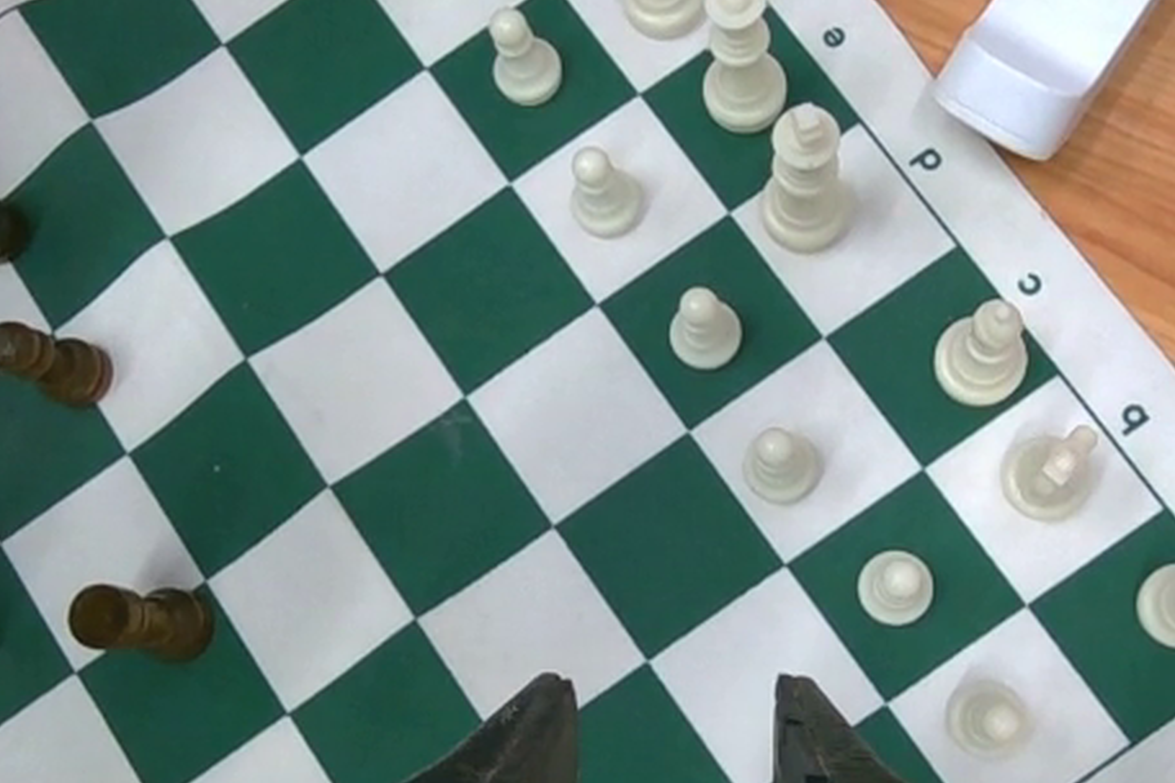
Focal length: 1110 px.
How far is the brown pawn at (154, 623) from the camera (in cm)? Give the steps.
True size ≈ 3.1 cm
Edges: (70, 620), (211, 626)
Size in the image = √((211 - 70)² + (626 - 620)²) = 141 px
Depth = focal length × true size / size in the image = 1110 × 3.1 / 141 = 24.4 cm
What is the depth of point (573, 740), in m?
0.143
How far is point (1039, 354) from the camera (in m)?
0.246
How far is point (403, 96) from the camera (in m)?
0.265
